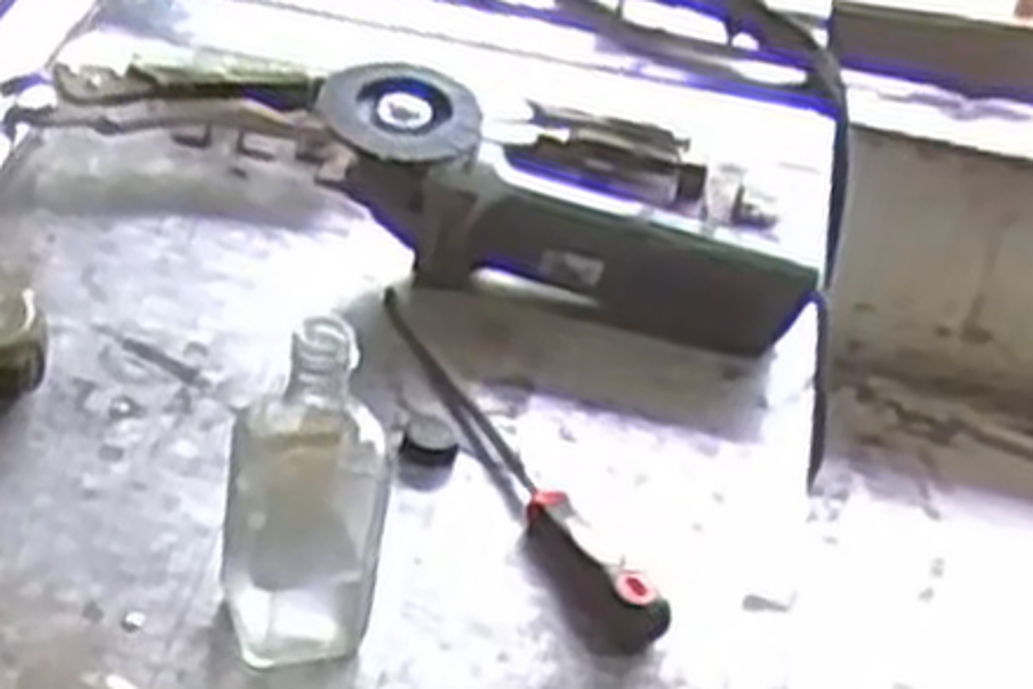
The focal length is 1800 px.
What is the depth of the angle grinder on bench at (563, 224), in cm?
106.8
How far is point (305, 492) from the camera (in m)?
0.80
